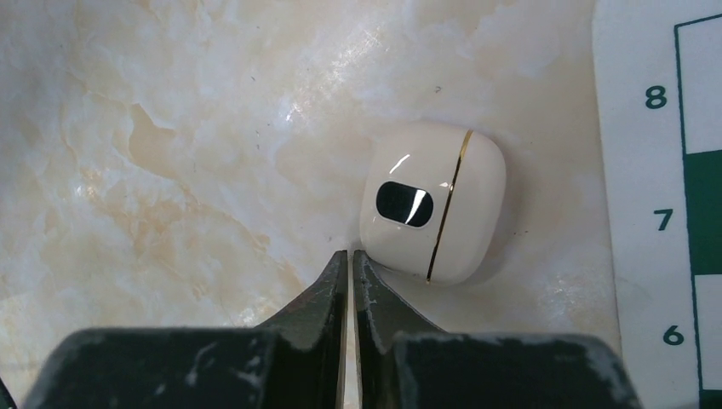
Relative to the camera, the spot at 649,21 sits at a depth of 10.7 centimetres.
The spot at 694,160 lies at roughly 10.7 centimetres from the camera.
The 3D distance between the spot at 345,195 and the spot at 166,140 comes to 9.9 centimetres.
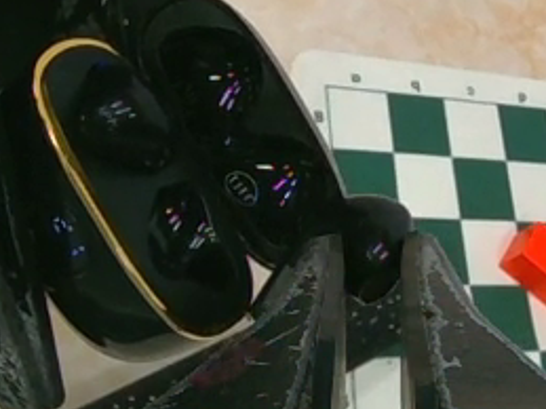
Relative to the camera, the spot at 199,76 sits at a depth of 15.8 centimetres.
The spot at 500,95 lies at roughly 53.9 centimetres from the camera.
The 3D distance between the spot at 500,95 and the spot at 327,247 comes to 43.0 centimetres.
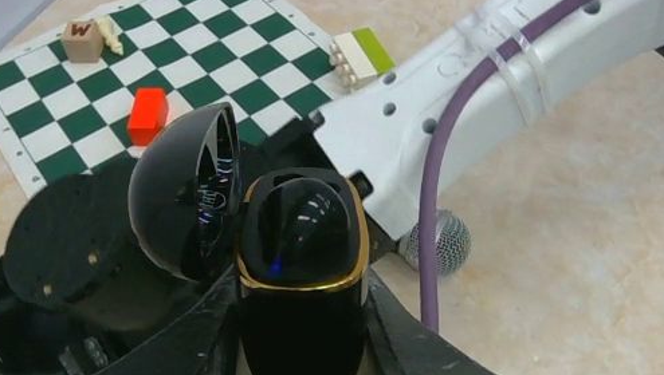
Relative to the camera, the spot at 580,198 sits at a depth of 49.8 centimetres.
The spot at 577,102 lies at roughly 56.6 centimetres from the camera.
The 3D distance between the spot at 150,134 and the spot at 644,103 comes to 46.2 centimetres.
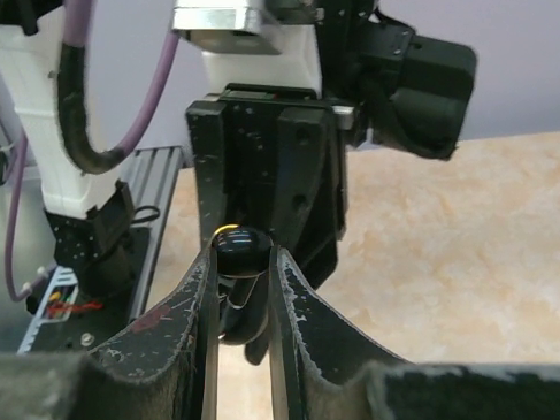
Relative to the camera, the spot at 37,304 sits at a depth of 59.9 centimetres.
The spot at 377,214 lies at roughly 66.3 centimetres from the camera.
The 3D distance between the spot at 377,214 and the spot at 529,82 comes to 35.9 centimetres.
